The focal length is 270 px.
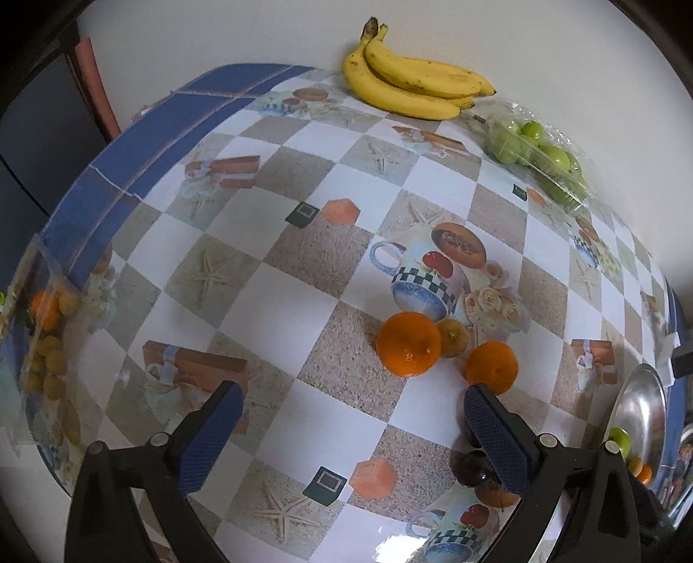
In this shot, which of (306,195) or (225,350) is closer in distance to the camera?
(225,350)

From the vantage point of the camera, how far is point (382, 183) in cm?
22.3

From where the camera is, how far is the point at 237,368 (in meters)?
0.16

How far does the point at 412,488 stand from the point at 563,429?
14.7 centimetres

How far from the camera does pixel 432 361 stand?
148 millimetres

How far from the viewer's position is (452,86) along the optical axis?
230 millimetres

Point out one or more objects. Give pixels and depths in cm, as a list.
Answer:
- small brown fruit (453,338): 15.9 cm
- dark glossy plum (472,472): 13.3 cm

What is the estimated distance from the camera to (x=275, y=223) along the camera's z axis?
0.20 m

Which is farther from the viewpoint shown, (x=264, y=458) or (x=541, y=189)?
(x=541, y=189)

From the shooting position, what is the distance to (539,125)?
0.797 ft

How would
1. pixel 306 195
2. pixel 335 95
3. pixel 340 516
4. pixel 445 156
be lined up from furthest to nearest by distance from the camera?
pixel 335 95, pixel 445 156, pixel 306 195, pixel 340 516

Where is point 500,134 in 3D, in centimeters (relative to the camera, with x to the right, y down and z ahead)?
(17.4, -19.9, 22.9)

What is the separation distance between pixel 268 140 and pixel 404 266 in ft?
0.67

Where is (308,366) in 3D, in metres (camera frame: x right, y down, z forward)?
(-0.028, 0.040, 0.167)

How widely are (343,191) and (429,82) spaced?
0.659 ft

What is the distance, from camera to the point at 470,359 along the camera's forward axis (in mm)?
160

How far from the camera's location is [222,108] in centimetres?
26.8

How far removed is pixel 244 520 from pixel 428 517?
12.5 cm
